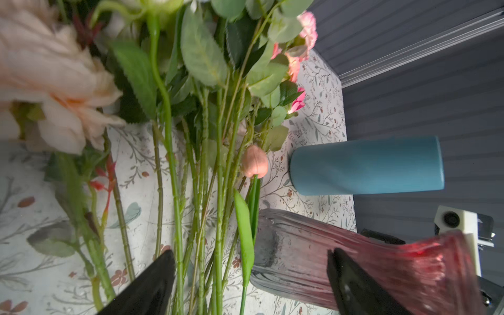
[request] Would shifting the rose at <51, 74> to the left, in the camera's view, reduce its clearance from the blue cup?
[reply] no
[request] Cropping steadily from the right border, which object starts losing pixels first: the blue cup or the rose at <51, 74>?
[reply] the blue cup
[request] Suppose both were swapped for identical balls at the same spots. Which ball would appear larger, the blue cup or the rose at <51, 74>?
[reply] the rose
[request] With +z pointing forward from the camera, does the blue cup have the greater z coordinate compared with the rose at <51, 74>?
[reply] yes
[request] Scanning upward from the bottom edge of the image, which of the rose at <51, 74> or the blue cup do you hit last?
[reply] the rose
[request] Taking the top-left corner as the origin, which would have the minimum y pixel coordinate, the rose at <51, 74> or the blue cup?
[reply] the rose
